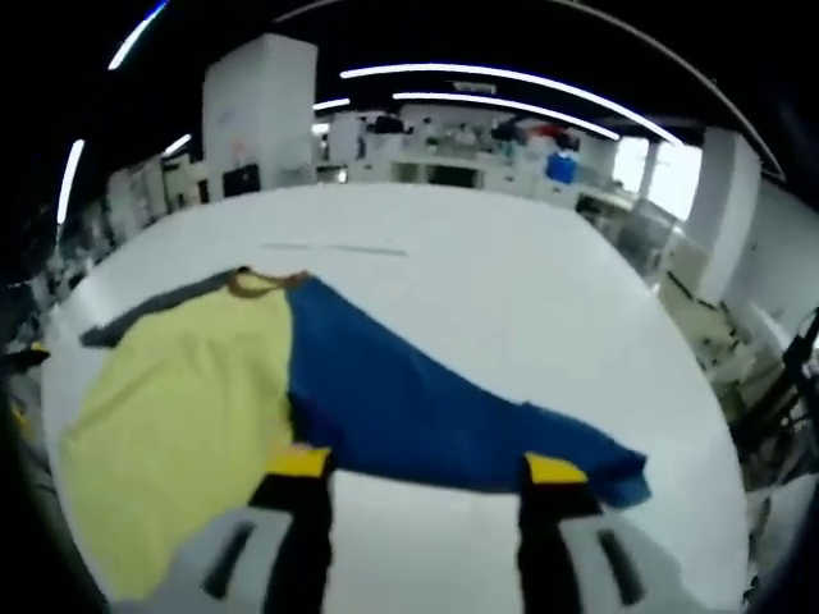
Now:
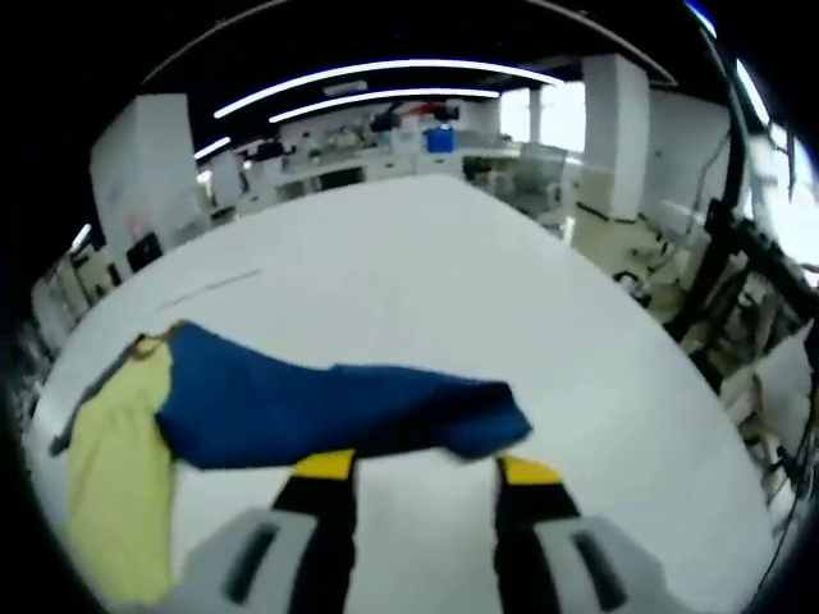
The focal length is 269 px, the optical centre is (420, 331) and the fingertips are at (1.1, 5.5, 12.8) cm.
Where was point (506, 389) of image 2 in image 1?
[643, 460]
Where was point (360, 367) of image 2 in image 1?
[551, 413]
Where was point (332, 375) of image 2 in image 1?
[522, 411]
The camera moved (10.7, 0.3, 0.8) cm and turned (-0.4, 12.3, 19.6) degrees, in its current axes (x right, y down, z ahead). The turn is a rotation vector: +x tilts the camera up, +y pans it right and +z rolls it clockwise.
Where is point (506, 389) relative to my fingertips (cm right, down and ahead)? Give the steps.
Same point in image 1: (643, 460)
Lens distortion: too large to triangulate
Depth by eye ≈ 15.0 cm
Right of the camera ≈ 5.0 cm
Down from the camera ≈ 3.4 cm
Offset = (right, down, depth) - fingertips = (5.0, 3.4, 15.0) - (1.1, 5.5, 12.8) = (3.9, -2.1, 2.2) cm
Between the fingers? no
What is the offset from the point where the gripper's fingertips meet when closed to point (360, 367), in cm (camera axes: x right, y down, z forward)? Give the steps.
Same point in image 1: (551, 413)
Lens distortion: too large to triangulate
Depth by eye ≈ 17.3 cm
Right of the camera ≈ -4.0 cm
Down from the camera ≈ 2.4 cm
Offset = (right, down, depth) - fingertips = (-4.0, 2.4, 17.3) - (1.1, 5.5, 12.8) = (-5.1, -3.1, 4.5) cm
Between the fingers? no
